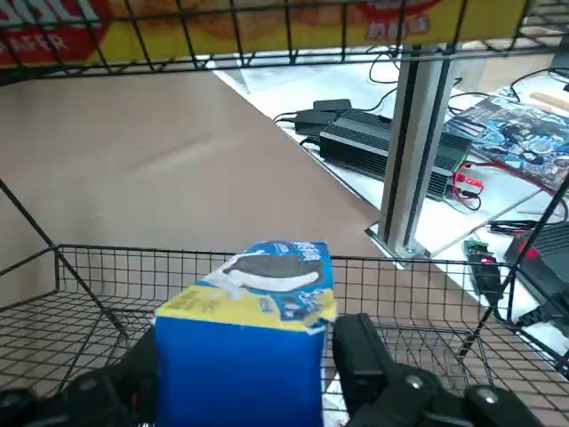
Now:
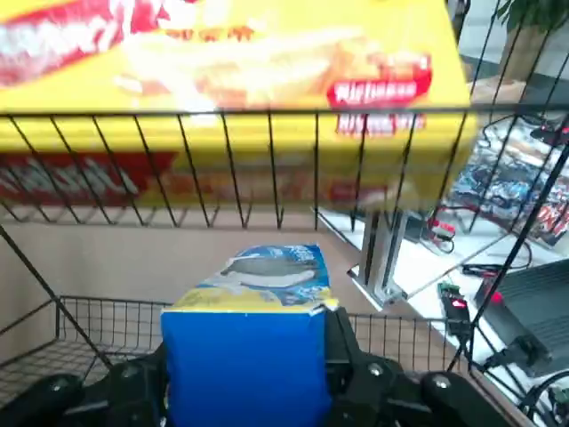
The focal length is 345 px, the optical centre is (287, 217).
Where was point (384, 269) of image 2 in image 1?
[405, 226]
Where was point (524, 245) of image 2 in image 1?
[560, 201]
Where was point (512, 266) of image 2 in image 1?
[548, 222]
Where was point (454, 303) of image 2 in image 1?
[482, 261]
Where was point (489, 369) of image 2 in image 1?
[522, 328]
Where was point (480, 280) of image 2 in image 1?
[510, 238]
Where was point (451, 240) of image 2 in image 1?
[478, 197]
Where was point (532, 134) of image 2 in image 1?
[565, 88]
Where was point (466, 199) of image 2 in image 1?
[494, 155]
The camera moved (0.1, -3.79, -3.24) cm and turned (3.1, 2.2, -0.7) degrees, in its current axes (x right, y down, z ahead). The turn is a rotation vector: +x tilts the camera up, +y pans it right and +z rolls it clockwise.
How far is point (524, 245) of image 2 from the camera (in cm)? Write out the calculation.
Match in image 1: (560, 201)
Lens distortion: small
With the camera's turn undone = (560, 201) rotated by (-3.1, -2.2, 0.7) degrees = (539, 223)
Disparity in y = 223 − 245 = -22 px
Pixels from centre = 223 − 217 = 6 px
Depth = (focal length × move down − pixels from centre × move ahead) ÷ disparity = (345 × (-3.79) − 6 × (-3.24)) ÷ (-22) = (-1307.55 − (-19.44)) ÷ (-22) = -1288.11 ÷ (-22) = 58.6 cm
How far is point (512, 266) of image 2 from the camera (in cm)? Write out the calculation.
Match in image 1: (548, 222)
Lens distortion: small
With the camera's turn undone = (548, 222) rotated by (-3.1, -2.2, 0.7) degrees = (528, 243)
Disparity in y = 243 − 266 = -23 px
Pixels from centre = 243 − 217 = 26 px
Depth = (focal length × move down − pixels from centre × move ahead) ÷ disparity = (345 × (-3.79) − 26 × (-3.24)) ÷ (-23) = (-1307.55 − (-84.24)) ÷ (-23) = -1223.31 ÷ (-23) = 53.2 cm
